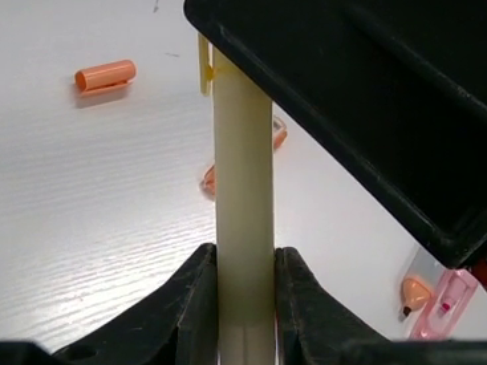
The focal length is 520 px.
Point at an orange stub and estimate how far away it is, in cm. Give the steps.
Location: (104, 74)
Endpoints: (75, 85), (135, 71)
Size in pixels = sqrt((135 - 75)^2 + (85 - 71)^2) = 62 px
Actual size ≈ 4.2 cm
Depth = focal length * actual size / size in pixels = 520 * 4.2 / 62 = 35.2 cm
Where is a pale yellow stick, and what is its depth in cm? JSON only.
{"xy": [242, 166], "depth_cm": 12.1}
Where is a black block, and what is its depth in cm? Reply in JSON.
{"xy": [438, 59], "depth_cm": 9.6}
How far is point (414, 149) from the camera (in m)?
0.096
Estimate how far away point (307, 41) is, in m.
0.104
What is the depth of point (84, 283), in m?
0.303
